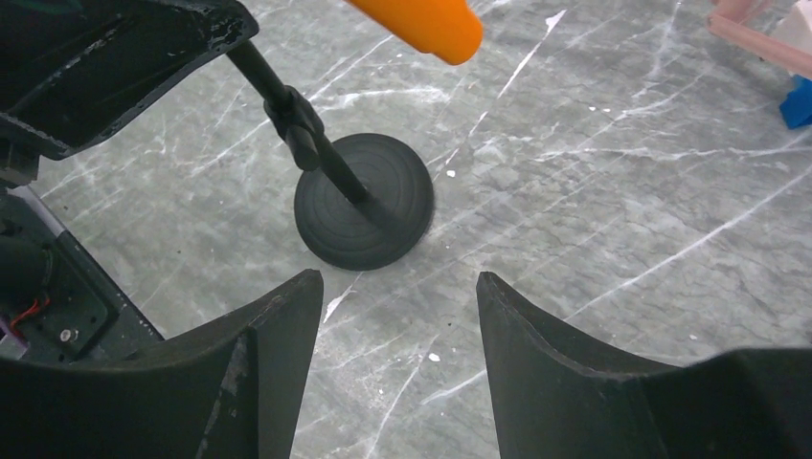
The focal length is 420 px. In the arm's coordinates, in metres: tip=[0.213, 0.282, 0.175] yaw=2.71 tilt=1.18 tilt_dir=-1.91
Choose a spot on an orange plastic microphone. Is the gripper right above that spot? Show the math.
Orange plastic microphone: at (435, 24)
Spot straight below the gripper: (458, 319)
Offset right in the picture ≈ 0.017 m (measured parallel to the ground, though from here the point appears left of the landing spot)
Offset up in the picture ≈ 0.102 m
Picture right, in the arm's axes = (cos(yaw), sin(yaw)) = (cos(2.71), sin(2.71)) = (-0.908, 0.418)
Picture up, in the arm's axes = (-sin(yaw), cos(yaw)) = (-0.418, -0.908)
Move = offset right × picture right + offset up × picture up = 0.017 × (-0.908, 0.418) + 0.102 × (-0.418, -0.908) = (-0.058, -0.086) m
New position = tip + move = (0.213, 0.282) + (-0.058, -0.086) = (0.155, 0.196) m
Length of the move = √((-0.058)² + (-0.086)²) = 0.104 m
Lined up (within 0.02 m)? 0.104 ≥ 0.02, so no
